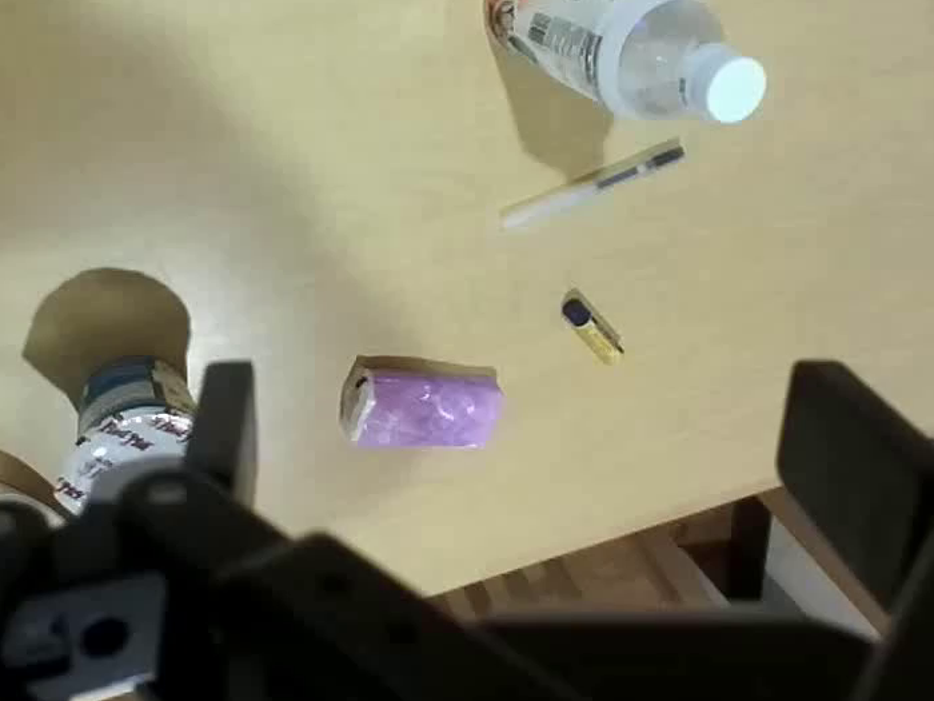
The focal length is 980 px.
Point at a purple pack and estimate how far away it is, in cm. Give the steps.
Location: (428, 410)
Endpoints: (340, 402), (502, 402)
Apparent size = 502 − 340 = 162 px
Actual size ≈ 12.1 cm
Distance = focal length × actual size ÷ apparent size = 980 × 12.1 ÷ 162 = 73.2 cm
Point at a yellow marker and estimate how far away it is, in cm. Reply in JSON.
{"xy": [594, 329], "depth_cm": 73.7}
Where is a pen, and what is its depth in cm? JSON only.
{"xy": [594, 184], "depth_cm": 68.3}
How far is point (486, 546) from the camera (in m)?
0.827
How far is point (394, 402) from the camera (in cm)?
69.3
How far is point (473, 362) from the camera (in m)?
0.730
